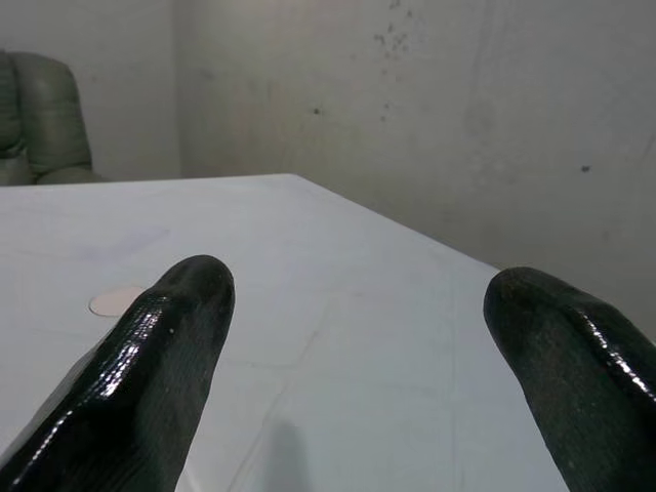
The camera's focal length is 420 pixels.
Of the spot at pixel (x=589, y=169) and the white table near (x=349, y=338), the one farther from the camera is the spot at pixel (x=589, y=169).
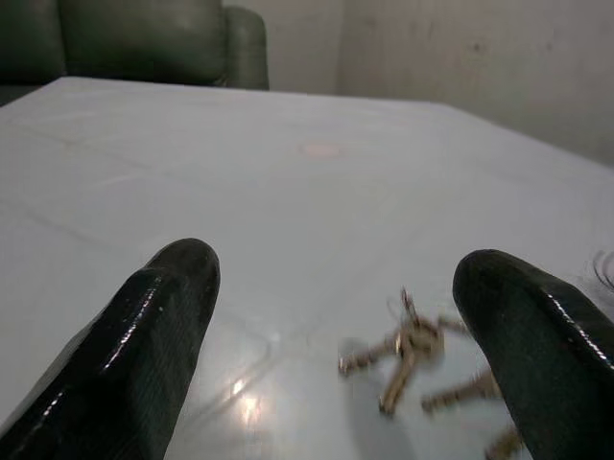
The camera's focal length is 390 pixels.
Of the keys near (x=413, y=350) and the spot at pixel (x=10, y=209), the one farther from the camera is the spot at pixel (x=10, y=209).
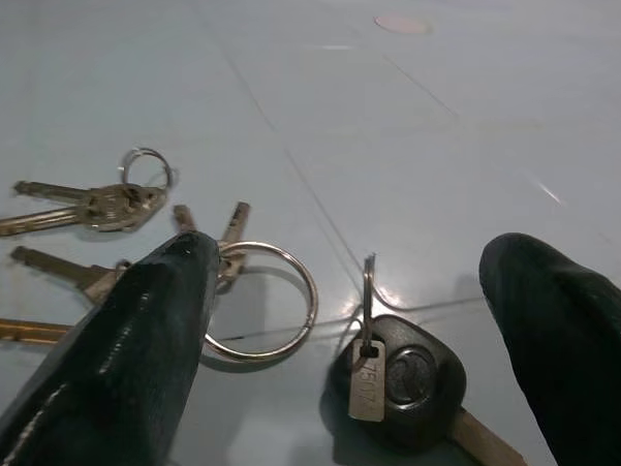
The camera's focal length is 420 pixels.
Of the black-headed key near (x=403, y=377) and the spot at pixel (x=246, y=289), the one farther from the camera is the spot at pixel (x=246, y=289).
